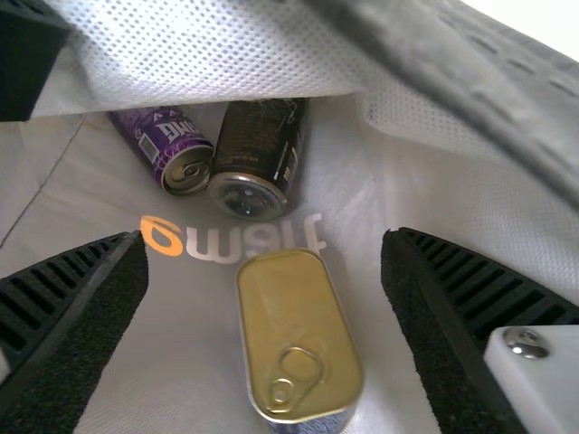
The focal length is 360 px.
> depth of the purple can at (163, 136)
about 26.9 centimetres
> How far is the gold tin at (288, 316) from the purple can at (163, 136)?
about 16.6 centimetres
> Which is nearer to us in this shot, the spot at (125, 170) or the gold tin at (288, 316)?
the gold tin at (288, 316)
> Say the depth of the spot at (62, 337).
about 7.0 centimetres
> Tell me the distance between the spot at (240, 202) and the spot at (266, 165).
about 3.8 centimetres
